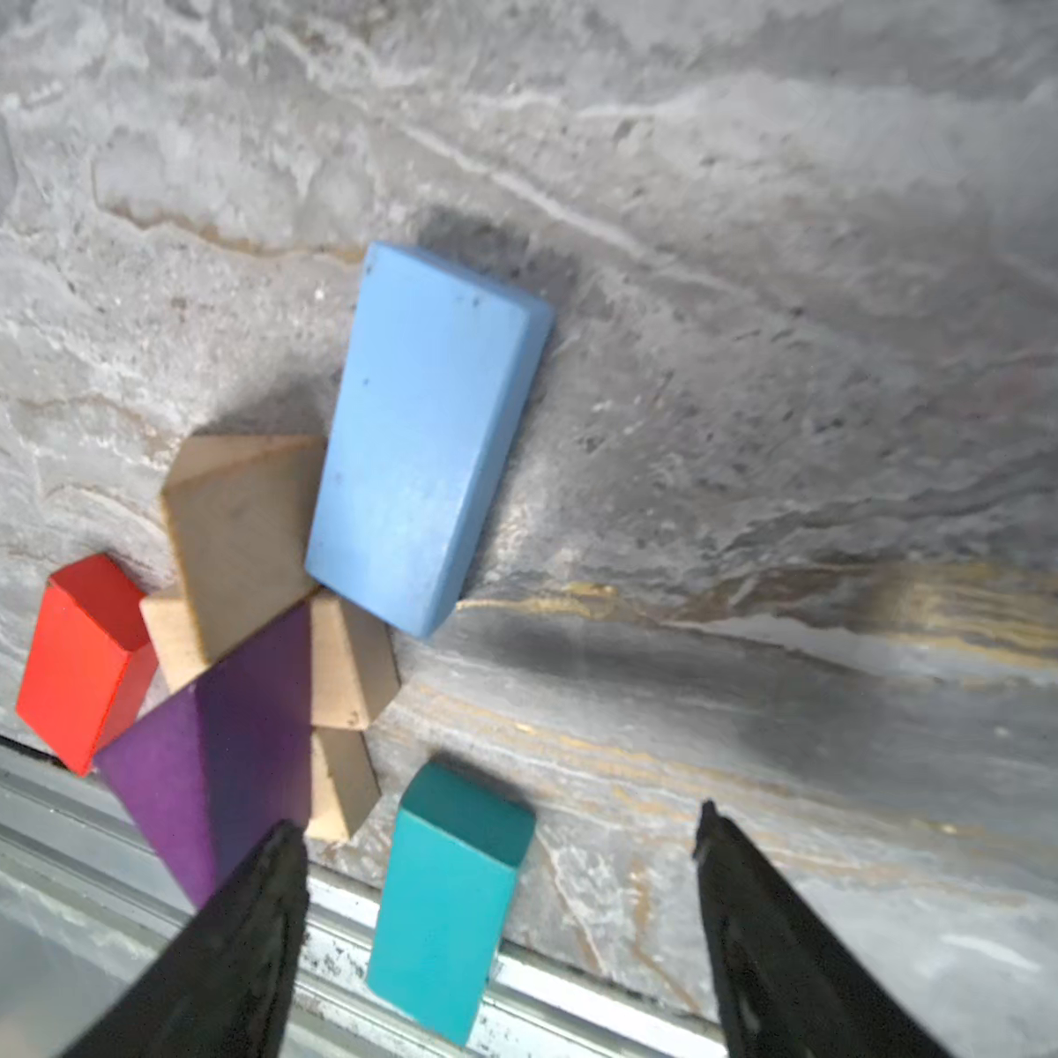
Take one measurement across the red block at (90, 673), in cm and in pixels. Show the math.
True size: about 6.2 cm
Edges: (67, 768), (118, 561)
Size in the image = sqrt((118 - 67)^2 + (768 - 561)^2) = 213 px
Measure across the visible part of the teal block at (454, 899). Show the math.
True size: about 2.8 cm
Edges: (385, 878), (507, 916)
Size in the image = sqrt((507 - 385)^2 + (916 - 878)^2) = 128 px
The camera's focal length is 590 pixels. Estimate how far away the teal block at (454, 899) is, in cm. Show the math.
Depth = focal length * true size / size in the image = 590 * 2.8 / 128 = 12.9 cm
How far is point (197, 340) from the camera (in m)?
0.130
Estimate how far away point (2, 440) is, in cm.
16.5
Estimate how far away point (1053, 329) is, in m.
0.079
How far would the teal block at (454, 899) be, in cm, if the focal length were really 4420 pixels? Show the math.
Depth = focal length * true size / size in the image = 4420 * 2.8 / 128 = 96.7 cm
